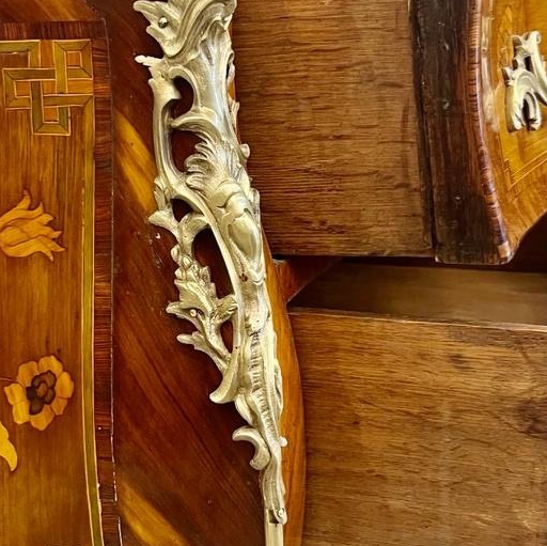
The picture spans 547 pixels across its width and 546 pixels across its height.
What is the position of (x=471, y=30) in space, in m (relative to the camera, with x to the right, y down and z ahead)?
(0.10, -0.13, 0.57)

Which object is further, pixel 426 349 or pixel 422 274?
pixel 422 274

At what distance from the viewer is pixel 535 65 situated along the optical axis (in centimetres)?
73

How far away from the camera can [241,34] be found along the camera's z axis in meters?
0.60

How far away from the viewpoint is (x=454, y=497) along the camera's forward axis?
24.7 inches

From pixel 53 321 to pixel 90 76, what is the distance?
0.13 meters

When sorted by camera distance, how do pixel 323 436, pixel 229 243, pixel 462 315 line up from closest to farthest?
pixel 229 243 < pixel 323 436 < pixel 462 315

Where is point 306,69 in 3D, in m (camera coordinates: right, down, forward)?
(0.02, -0.11, 0.60)

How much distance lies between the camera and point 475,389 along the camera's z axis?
61 cm

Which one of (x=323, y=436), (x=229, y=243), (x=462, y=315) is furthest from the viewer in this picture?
(x=462, y=315)

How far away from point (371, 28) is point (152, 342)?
0.66 feet

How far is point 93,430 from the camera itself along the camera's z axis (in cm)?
58

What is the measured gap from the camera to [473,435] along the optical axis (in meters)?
0.62

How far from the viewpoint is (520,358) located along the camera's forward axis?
1.97ft

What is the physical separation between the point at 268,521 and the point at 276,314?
0.36 ft

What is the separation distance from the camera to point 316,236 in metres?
0.62

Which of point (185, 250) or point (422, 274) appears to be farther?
point (422, 274)

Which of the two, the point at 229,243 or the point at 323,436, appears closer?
the point at 229,243

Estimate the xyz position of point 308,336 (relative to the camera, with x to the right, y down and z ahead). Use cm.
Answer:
(2, 4, 64)

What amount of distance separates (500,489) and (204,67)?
11.3 inches

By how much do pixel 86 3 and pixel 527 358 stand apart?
30 cm

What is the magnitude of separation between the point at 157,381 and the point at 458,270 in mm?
570

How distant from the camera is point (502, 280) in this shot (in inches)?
43.8
